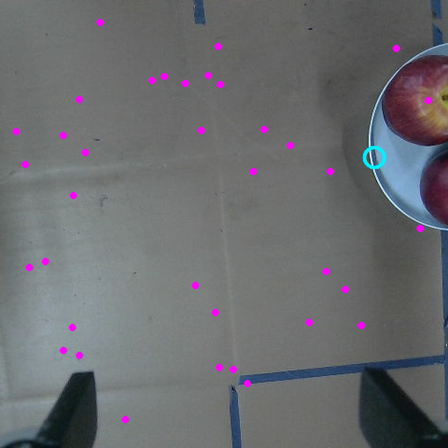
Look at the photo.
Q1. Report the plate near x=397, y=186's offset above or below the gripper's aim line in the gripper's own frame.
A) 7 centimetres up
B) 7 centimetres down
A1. A

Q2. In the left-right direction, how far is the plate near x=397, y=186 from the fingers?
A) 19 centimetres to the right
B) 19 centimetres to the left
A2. A

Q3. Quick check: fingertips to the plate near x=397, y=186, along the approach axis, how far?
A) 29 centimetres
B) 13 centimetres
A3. A

